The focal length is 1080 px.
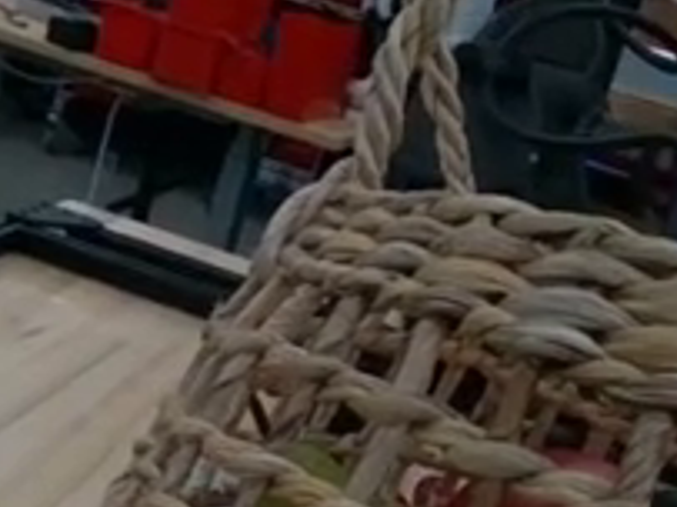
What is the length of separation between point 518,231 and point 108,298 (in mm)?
620

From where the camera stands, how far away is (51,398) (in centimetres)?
61.2

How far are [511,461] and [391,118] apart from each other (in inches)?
4.46

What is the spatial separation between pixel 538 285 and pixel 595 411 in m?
0.029

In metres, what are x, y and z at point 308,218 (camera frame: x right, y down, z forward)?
(-0.007, -0.007, 0.239)

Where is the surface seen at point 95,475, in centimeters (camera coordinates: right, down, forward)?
(-12.6, 11.5, 54.2)

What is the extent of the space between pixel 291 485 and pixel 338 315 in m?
0.039

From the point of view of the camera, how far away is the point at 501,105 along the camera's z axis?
1.659 feet

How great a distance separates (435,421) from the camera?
19.6 centimetres

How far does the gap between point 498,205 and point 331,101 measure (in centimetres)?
227.6

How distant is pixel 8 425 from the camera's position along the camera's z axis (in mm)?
565

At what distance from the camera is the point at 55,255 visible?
835 mm

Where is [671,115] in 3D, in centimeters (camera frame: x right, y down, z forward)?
(72.4, -29.7, 249.0)

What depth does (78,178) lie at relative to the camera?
4.178 meters

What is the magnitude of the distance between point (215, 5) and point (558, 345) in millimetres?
2265

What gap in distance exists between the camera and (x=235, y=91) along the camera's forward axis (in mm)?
2409

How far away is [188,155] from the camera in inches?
129.42

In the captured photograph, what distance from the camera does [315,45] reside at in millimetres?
2420
